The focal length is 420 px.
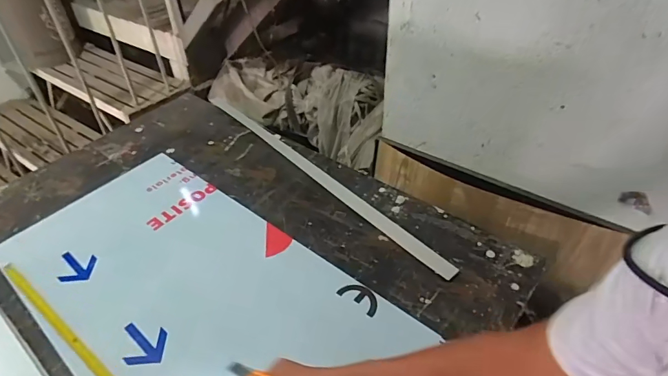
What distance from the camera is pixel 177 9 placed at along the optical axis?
142.5 centimetres

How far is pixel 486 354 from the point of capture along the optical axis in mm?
470

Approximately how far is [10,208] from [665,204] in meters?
1.448

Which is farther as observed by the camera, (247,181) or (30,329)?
(247,181)

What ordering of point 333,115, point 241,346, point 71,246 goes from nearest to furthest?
point 241,346, point 71,246, point 333,115

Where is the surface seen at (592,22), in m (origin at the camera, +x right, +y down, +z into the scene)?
(0.424, -0.271, 0.684)

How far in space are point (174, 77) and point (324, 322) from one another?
1.243 metres

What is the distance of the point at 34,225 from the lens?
1.001 metres

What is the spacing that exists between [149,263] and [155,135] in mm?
497

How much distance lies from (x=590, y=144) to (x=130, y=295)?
941 millimetres

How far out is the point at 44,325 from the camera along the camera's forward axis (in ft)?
2.592

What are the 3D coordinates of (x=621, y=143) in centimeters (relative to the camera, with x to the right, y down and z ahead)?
(52.6, -8.1, 76.3)

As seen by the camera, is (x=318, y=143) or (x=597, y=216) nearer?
(x=597, y=216)

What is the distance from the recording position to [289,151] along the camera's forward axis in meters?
1.139

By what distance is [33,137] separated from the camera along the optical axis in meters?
1.704

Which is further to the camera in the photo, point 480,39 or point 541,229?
point 541,229

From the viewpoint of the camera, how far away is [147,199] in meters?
1.032

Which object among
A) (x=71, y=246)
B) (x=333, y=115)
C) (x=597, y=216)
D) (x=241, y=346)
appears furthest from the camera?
(x=333, y=115)

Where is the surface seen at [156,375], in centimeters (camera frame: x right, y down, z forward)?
(-30.0, 31.6, 70.2)

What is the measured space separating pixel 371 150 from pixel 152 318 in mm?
747

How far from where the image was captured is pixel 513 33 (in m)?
0.757

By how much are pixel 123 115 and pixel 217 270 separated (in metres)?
0.855

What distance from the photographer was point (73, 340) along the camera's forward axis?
752 mm
